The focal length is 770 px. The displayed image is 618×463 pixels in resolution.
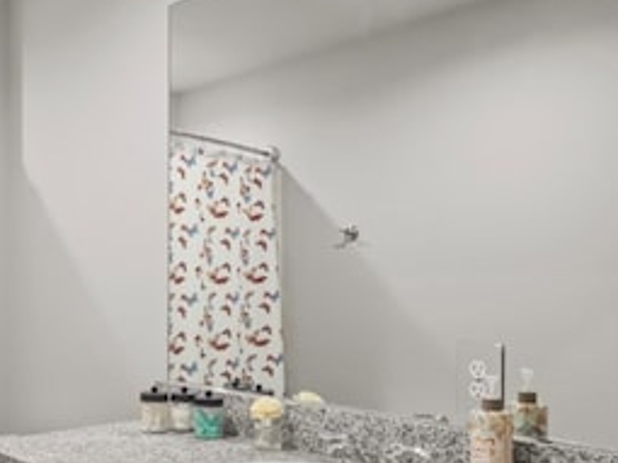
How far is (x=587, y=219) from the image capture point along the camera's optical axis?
148cm

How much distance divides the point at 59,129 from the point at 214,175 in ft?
2.57

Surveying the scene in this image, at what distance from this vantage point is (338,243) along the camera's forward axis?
71.1 inches

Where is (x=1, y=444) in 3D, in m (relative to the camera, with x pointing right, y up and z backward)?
(-0.71, -0.50, -1.67)

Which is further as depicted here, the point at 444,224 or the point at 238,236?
the point at 238,236

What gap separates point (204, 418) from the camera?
1.89 m

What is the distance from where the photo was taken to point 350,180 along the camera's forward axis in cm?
179

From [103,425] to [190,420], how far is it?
32 cm

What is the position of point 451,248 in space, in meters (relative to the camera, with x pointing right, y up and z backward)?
(0.27, -0.04, -1.63)

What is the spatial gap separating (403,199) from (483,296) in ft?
0.86

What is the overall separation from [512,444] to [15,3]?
2.28m

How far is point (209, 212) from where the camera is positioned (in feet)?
6.76

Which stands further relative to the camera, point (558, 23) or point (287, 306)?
point (287, 306)

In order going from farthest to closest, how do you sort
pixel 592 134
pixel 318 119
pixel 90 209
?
pixel 90 209 > pixel 318 119 > pixel 592 134

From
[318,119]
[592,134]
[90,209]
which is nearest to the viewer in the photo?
[592,134]

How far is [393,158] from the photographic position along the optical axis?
173 cm

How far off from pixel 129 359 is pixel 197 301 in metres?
0.34

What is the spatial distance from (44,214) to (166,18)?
0.83 m

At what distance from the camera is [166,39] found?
7.16 ft

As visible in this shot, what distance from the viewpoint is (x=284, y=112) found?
191 cm

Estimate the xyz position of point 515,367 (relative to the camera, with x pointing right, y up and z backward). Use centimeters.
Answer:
(36, -25, -153)

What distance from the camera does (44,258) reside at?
2.57 metres
